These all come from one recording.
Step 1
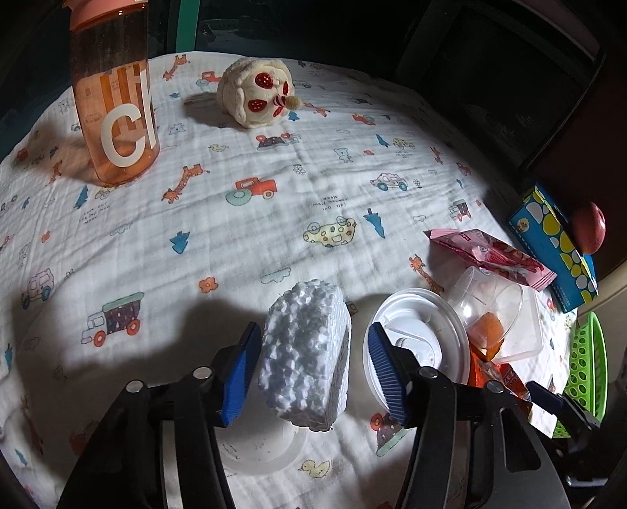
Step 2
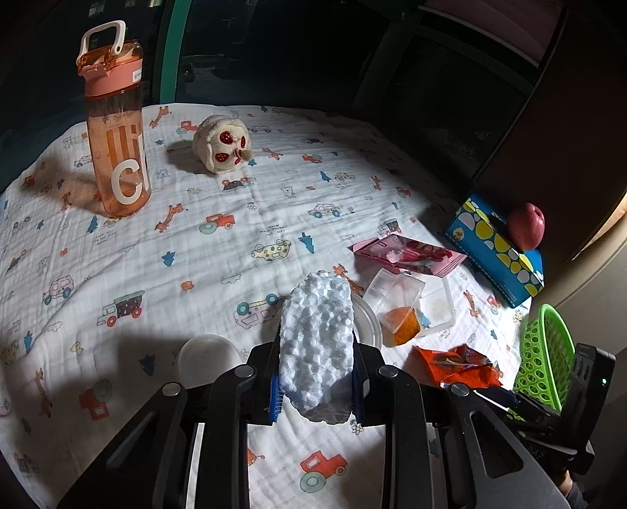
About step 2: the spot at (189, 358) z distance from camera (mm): 152
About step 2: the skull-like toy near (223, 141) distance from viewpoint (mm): 282
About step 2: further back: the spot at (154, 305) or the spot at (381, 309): spot at (381, 309)
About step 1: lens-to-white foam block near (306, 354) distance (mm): 84
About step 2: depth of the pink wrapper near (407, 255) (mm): 282
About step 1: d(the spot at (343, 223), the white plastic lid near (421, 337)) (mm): 112
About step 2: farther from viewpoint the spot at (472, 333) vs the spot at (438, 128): spot at (438, 128)
